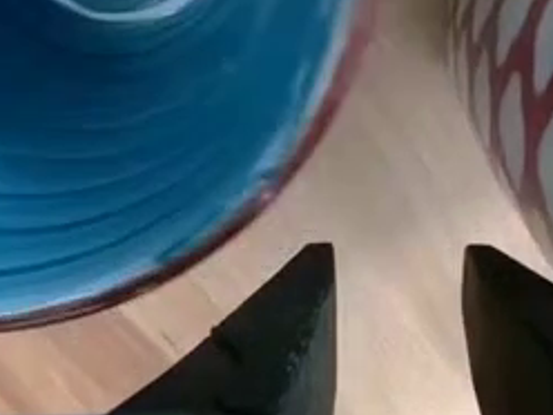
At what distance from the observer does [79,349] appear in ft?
0.837

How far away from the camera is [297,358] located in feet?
0.230

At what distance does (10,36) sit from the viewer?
147 millimetres

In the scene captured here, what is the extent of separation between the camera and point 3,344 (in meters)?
0.253

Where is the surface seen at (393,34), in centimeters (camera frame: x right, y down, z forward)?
(2.9, -4.2, 17.2)

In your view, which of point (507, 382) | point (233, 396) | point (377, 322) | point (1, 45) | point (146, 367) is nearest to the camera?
point (233, 396)

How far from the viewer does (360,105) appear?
0.588ft

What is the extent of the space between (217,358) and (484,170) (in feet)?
0.435

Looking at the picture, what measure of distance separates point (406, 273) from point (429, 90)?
0.169ft

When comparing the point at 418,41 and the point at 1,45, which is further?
the point at 418,41

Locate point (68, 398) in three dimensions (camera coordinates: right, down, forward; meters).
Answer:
(-0.071, 0.065, 0.262)

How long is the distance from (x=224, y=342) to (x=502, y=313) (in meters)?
0.036

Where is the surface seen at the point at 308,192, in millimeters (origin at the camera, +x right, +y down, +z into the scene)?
(9, -4, 188)

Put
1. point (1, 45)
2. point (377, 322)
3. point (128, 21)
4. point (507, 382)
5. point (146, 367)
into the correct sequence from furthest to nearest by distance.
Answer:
point (146, 367), point (377, 322), point (128, 21), point (1, 45), point (507, 382)

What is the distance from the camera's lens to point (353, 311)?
0.202m

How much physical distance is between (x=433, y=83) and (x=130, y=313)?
0.132 metres

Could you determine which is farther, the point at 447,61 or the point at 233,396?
the point at 447,61

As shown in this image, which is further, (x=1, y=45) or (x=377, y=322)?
(x=377, y=322)

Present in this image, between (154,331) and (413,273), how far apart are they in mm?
99

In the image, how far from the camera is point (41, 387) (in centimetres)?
26.0

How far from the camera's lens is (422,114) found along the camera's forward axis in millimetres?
180

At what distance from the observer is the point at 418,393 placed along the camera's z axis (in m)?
0.213

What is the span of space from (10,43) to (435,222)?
112mm
